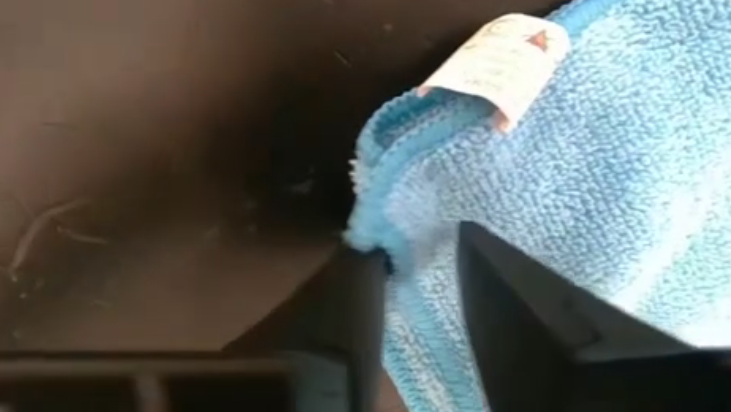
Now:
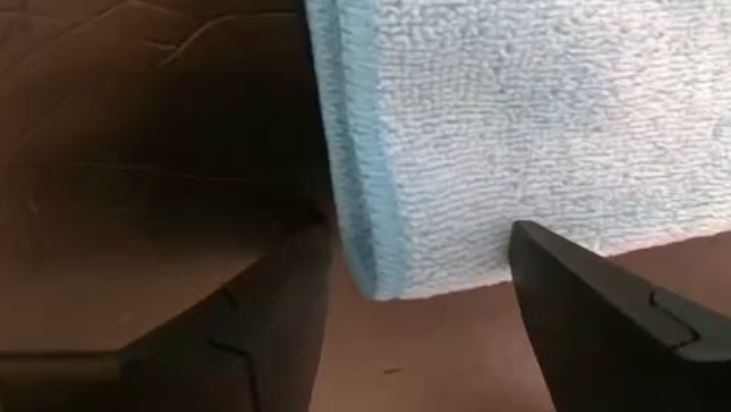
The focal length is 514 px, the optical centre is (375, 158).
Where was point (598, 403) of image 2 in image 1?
on the gripper
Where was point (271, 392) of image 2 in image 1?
on the gripper
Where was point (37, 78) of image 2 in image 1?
out of view
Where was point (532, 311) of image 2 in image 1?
on the gripper
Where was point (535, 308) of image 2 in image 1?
on the gripper
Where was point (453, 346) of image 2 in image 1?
out of view
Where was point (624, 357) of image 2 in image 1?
on the gripper
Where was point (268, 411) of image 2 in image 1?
on the gripper
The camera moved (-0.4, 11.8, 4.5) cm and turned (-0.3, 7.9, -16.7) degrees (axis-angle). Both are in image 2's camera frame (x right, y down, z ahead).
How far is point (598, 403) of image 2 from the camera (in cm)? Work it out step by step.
In image 1: it moves with the camera, so can't triangulate
Depth by eye ≈ 7.3 cm
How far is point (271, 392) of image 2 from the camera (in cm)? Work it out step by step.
In image 1: it moves with the camera, so can't triangulate
Depth by eye ≈ 6.7 cm
